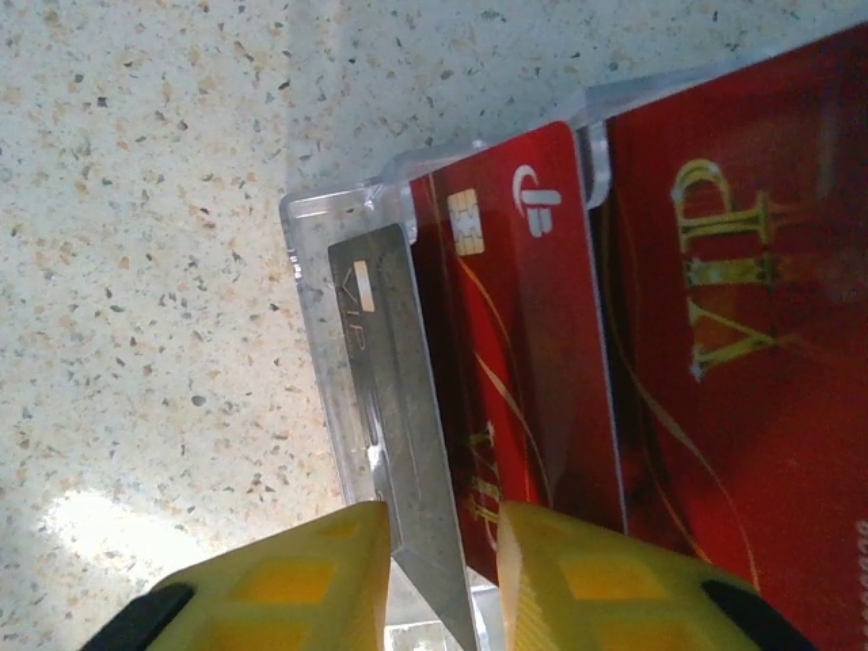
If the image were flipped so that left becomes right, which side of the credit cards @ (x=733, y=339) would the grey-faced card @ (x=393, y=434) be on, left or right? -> Right
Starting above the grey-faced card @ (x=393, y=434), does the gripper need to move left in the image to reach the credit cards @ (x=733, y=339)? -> No
